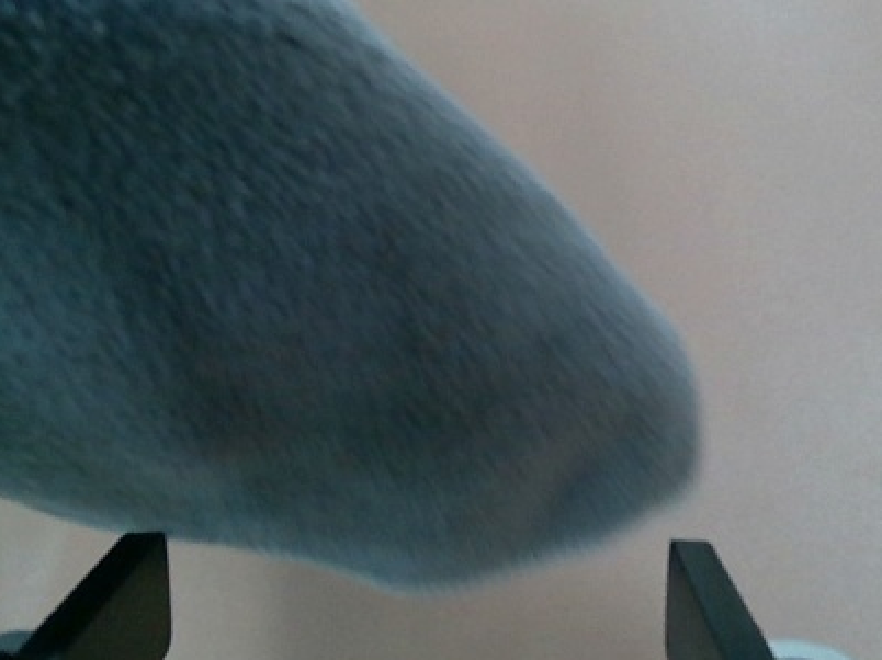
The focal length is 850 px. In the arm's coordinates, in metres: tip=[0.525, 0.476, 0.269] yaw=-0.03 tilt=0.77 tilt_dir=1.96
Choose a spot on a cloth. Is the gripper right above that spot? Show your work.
Cloth: pixel (170, 222)
Where the gripper would land: (425, 557)
Offset right in the picture ≈ -0.002 m
Offset up in the picture ≈ 0.026 m
Picture right, in the arm's axes = (cos(yaw), sin(yaw)) = (cos(-0.03), sin(-0.03)) = (1.000, -0.030)
Picture up, in the arm's axes = (-sin(yaw), cos(yaw)) = (0.030, 1.000)
Move = offset right · picture right + offset up · picture up = -0.002 · (1.000, -0.030) + 0.026 · (0.030, 1.000) = (-0.001, 0.026) m
Target = tip + move = (0.525, 0.476) + (-0.001, 0.026) = (0.524, 0.502) m
Distance to move = √((-0.001)² + 0.026²) = 0.026 m
Lined up (within 0.02 m)? 0.026 ≥ 0.02, so no
